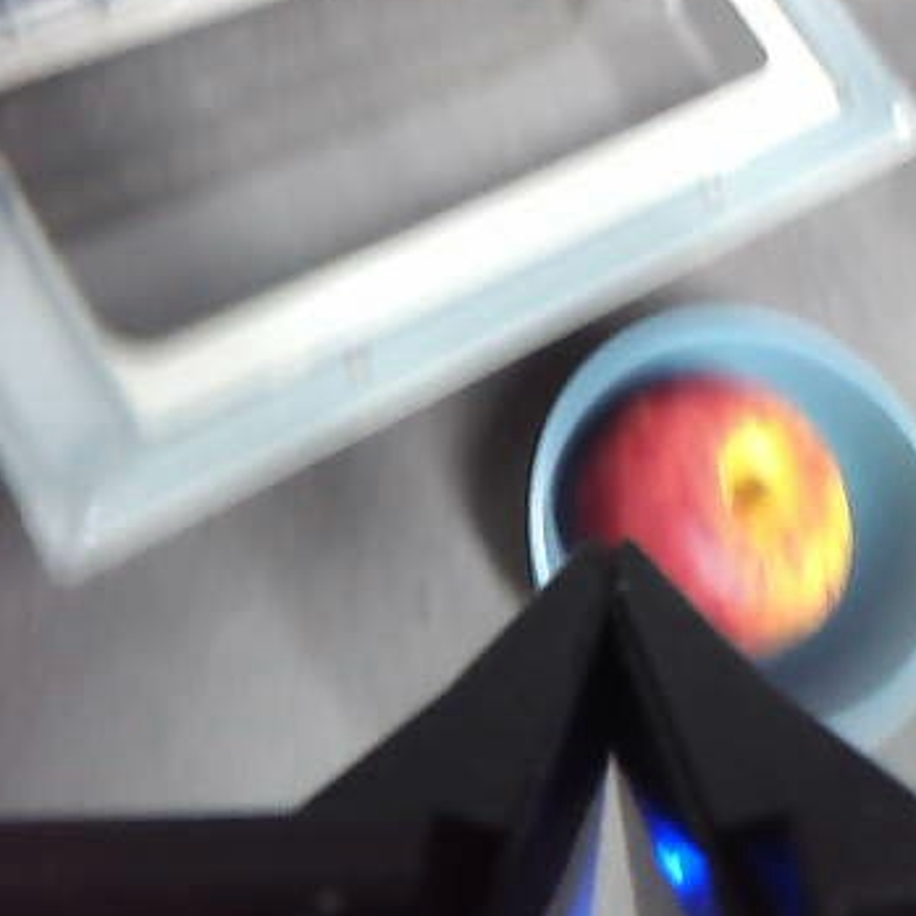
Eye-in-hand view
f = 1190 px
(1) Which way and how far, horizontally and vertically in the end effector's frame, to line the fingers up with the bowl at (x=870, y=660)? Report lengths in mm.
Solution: The gripper should go 70 mm to the right and 123 mm down.
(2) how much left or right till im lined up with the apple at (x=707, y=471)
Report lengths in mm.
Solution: Looks like 25 mm to the right.
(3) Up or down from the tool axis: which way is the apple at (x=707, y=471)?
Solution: Go down.
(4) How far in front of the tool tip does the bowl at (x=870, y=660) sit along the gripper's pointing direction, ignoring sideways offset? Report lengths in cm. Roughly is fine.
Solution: Something like 17 cm.
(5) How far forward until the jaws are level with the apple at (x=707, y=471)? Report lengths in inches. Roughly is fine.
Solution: Around 7 in to go.
